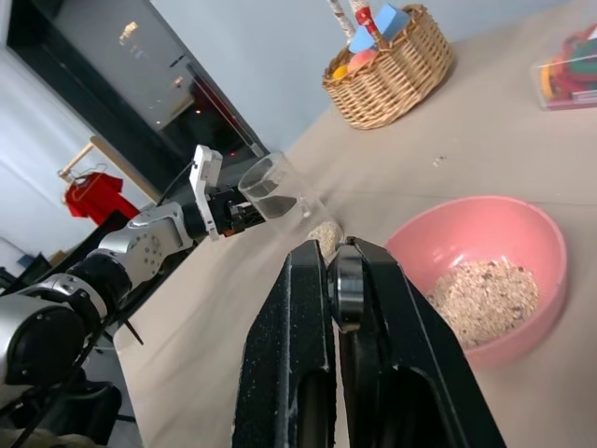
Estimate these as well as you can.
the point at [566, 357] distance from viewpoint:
21.4 cm
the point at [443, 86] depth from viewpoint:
54.6 cm
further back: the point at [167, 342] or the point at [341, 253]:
the point at [167, 342]
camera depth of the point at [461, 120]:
45.6 cm
